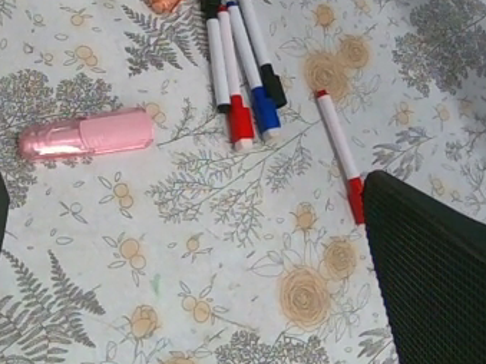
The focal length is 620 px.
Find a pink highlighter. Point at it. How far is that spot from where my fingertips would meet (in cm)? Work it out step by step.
Where the fingertips would meet: pixel (180, 177), depth ≈ 14.9 cm
Pink highlighter: pixel (112, 132), depth ≈ 39.0 cm
Ahead = object depth - fingertip depth = 39.0 - 14.9 = 24.1 cm
Right of the fingertips ≈ -4.6 cm
Down from the fingertips ≈ 0.2 cm
Distance = √(ahead² + right² + down²) = √(24.1² + (-4.6)² + 0.2²) = 24.5 cm
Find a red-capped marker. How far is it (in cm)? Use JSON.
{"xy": [323, 96], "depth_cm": 47.5}
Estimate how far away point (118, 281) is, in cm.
37.4
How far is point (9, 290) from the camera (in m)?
0.348
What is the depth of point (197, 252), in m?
0.400
